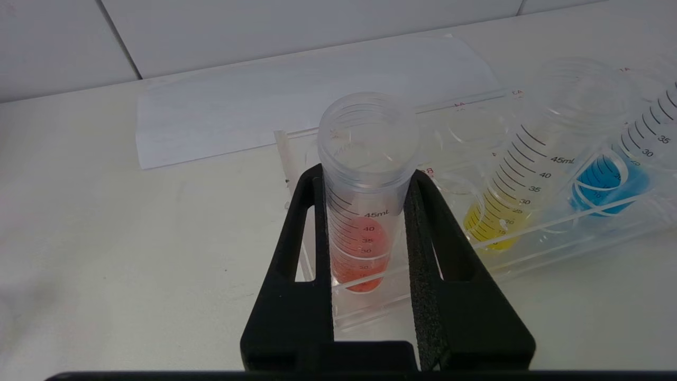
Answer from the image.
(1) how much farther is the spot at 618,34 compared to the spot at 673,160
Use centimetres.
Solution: The difference in camera distance, the spot at 618,34 minus the spot at 673,160, is 20.6 centimetres.
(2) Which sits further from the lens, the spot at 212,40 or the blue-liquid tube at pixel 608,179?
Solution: In terms of distance to the camera, between the blue-liquid tube at pixel 608,179 and the spot at 212,40 the larger belongs to the spot at 212,40.
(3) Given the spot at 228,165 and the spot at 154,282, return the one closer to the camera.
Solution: Looking at the spot at 228,165 and the spot at 154,282, what sits nearer the lens is the spot at 154,282.
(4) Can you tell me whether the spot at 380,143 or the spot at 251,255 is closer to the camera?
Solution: Of the two, the spot at 380,143 and the spot at 251,255, the one nearest the camera is the spot at 380,143.
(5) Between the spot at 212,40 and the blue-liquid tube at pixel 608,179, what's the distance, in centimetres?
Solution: The 3D distance between the spot at 212,40 and the blue-liquid tube at pixel 608,179 comes to 31.0 centimetres.
